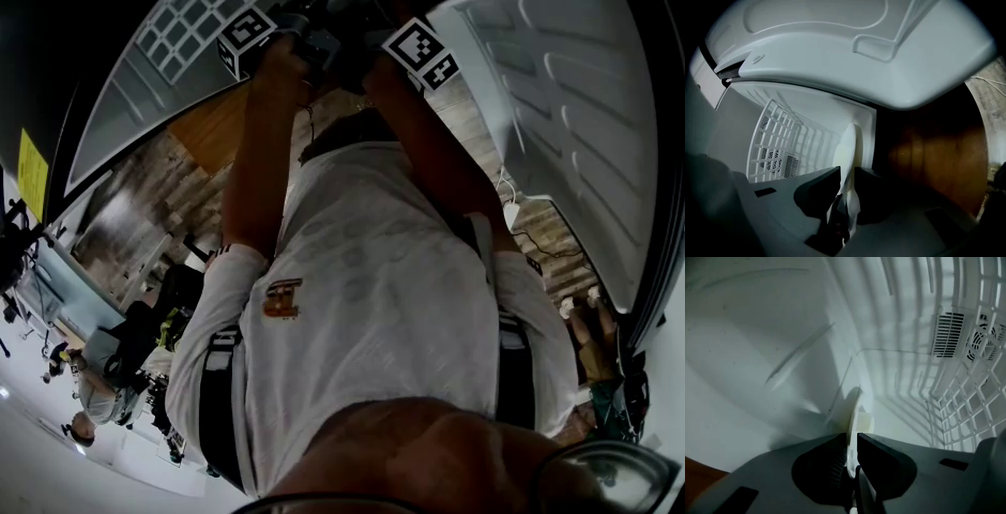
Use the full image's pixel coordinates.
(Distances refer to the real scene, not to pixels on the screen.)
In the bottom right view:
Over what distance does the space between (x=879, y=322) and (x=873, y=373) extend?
0.369 feet

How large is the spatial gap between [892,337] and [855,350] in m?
0.071

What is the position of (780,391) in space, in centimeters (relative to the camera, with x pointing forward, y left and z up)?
(6.2, 4.7, -0.4)

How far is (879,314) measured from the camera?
0.127 metres

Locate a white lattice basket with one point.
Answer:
(976, 397)

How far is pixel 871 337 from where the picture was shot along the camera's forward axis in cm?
15.9

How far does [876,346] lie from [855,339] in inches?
1.64

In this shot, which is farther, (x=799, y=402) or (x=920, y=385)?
(x=920, y=385)

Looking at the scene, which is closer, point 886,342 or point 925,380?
point 886,342

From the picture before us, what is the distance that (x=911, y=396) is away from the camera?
9.35 inches

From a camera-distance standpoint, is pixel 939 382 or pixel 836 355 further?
pixel 939 382

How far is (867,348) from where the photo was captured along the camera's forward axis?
178 millimetres

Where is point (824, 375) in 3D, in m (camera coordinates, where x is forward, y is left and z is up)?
(0.104, 0.023, 0.012)

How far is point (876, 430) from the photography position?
0.733 ft

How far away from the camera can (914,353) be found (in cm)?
15.5

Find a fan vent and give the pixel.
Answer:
[981, 343]

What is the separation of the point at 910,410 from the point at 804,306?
299 mm

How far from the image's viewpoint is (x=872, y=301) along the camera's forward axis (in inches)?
4.50

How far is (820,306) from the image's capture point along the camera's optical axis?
9.1cm
